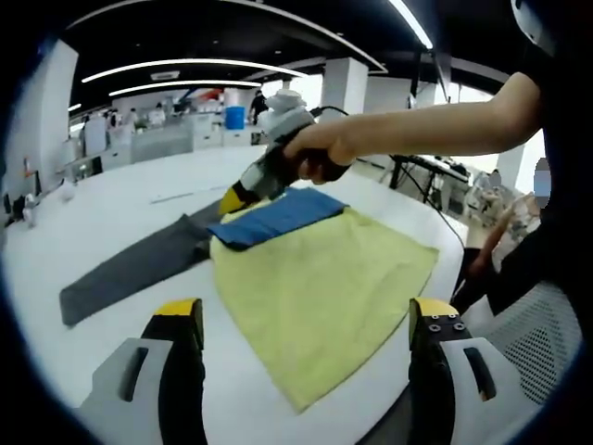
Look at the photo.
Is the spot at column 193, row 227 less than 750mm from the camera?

yes

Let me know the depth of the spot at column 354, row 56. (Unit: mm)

3207mm

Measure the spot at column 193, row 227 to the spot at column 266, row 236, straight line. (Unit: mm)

142mm

